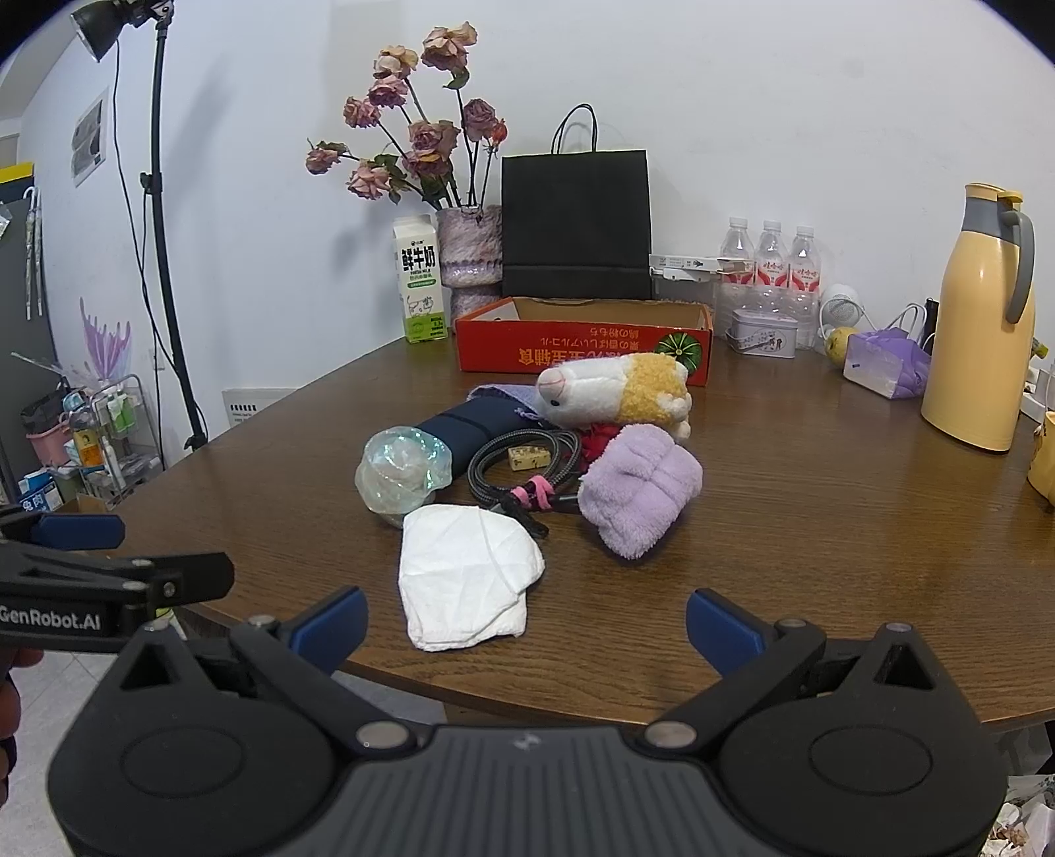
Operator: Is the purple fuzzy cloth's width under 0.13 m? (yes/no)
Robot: Yes
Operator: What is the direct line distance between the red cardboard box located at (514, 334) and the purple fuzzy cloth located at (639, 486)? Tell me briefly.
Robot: That's roughly 0.39 m.
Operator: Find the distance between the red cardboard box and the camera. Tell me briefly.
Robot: 0.60 m, roughly.
